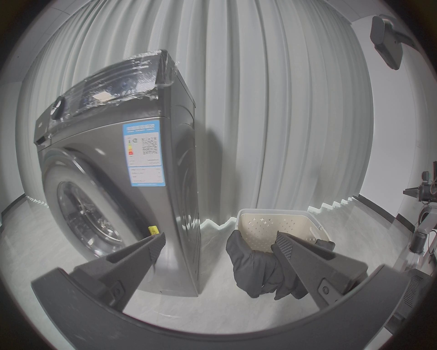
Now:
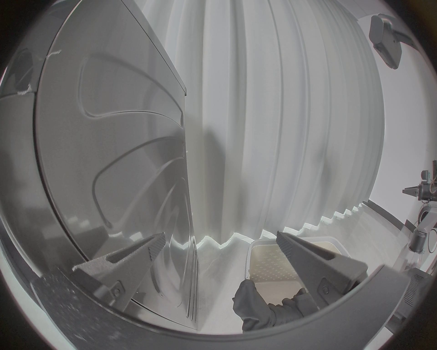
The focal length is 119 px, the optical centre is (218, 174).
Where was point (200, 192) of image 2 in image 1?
[203, 180]
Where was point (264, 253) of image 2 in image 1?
[250, 219]
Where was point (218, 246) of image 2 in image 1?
[217, 227]
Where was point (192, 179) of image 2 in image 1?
[198, 169]
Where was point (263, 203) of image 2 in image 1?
[253, 189]
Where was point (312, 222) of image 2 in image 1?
[300, 210]
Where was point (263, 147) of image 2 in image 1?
[252, 145]
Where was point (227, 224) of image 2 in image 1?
[224, 209]
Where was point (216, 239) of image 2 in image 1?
[215, 221]
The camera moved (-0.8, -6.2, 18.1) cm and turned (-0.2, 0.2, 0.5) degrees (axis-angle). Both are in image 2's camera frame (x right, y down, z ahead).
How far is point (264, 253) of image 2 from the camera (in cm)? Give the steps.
In image 1: (250, 219)
Lens distortion: too large to triangulate
Depth by eye ≈ 38.5 cm
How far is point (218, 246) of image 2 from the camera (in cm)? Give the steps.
In image 1: (217, 227)
Lens distortion: too large to triangulate
Depth by eye ≈ 71.9 cm
